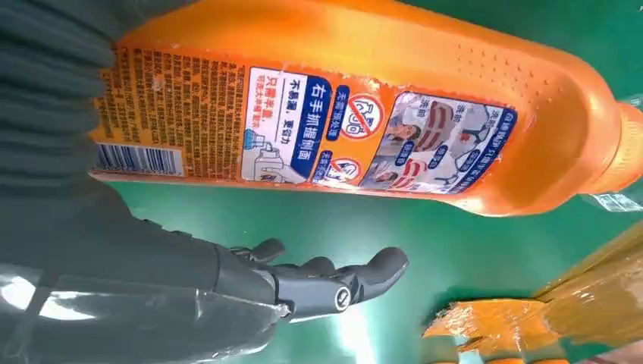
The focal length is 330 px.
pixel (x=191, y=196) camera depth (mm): 228
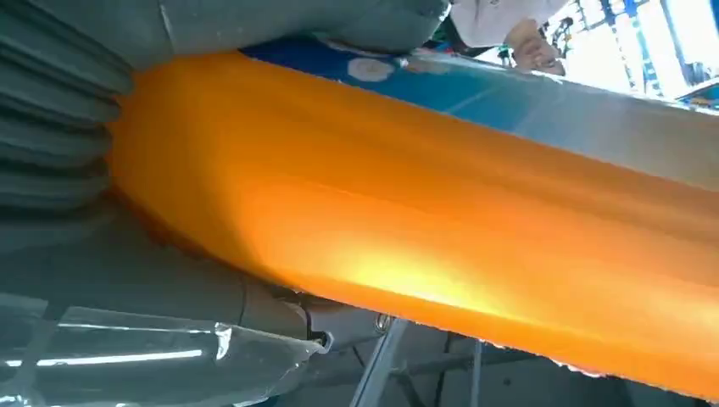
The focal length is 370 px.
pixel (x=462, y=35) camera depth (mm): 1422
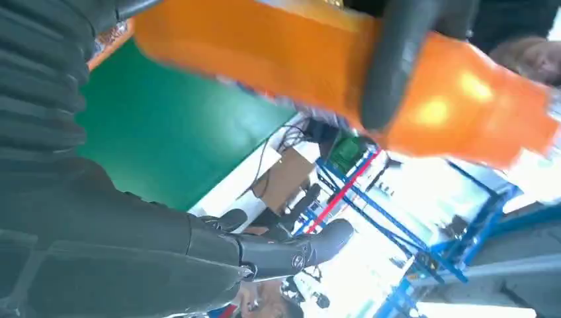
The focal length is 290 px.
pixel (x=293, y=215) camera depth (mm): 1052
